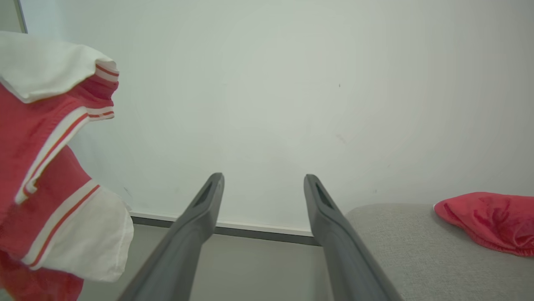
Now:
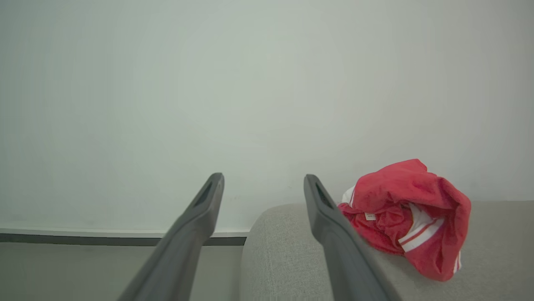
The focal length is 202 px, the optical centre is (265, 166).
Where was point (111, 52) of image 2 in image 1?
[224, 77]
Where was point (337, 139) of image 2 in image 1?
[426, 142]
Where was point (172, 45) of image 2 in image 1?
[270, 67]
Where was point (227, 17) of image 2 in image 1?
[317, 38]
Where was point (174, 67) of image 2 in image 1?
[271, 85]
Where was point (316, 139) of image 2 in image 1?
[403, 142]
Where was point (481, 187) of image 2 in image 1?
out of view
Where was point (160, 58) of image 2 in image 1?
[260, 79]
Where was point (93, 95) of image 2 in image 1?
[209, 111]
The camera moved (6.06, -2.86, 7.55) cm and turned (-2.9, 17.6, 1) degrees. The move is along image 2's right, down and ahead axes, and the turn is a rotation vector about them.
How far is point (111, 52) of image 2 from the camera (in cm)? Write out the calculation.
Same point in image 1: (224, 77)
Lens distortion: too large to triangulate
Estimated depth ≈ 49.4 cm
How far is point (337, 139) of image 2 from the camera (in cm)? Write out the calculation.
Same point in image 1: (426, 142)
Lens distortion: small
Corrected for the turn = (426, 142) rotated by (2.9, -17.6, -1) degrees = (343, 134)
Parallax in x = 343 − 337 = 6 px, too small to triangulate
Estimated depth ≈ 64.7 cm
